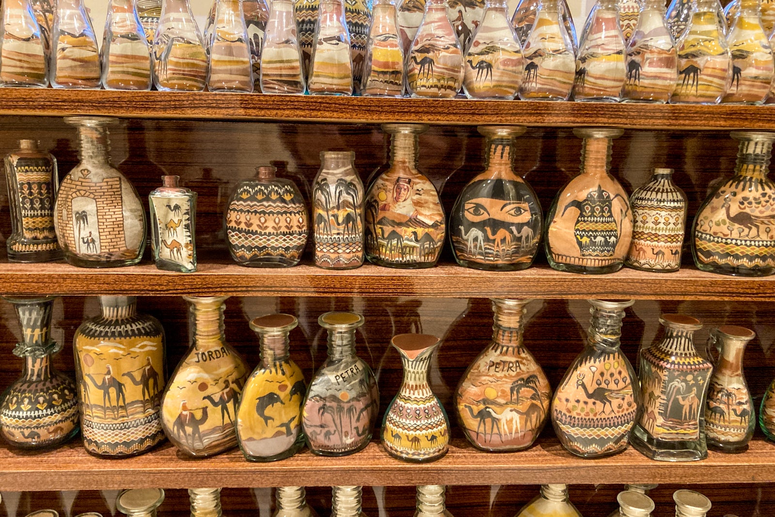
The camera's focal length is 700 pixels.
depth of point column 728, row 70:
27.8 inches
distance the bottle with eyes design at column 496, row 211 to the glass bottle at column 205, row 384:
14.0 inches
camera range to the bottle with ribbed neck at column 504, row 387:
29.9 inches
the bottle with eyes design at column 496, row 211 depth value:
28.4 inches
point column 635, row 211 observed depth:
29.7 inches
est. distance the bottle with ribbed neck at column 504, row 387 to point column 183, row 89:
17.7 inches
